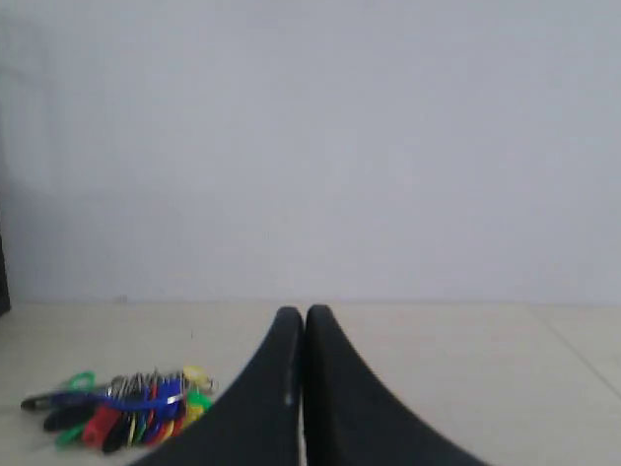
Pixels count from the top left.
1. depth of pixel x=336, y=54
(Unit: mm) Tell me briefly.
Pixel x=336, y=54 sits about 601 mm away.
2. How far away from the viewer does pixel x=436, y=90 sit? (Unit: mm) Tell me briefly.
Maybe 618 mm.
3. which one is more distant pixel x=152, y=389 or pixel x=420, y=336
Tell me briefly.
Pixel x=420, y=336 is deeper.
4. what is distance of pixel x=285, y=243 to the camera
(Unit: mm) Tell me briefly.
Approximately 684 mm.
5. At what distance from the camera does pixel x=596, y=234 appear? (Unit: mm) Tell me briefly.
Somewhere near 690 mm.
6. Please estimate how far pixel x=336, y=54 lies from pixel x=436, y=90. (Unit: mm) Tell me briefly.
Around 135 mm.
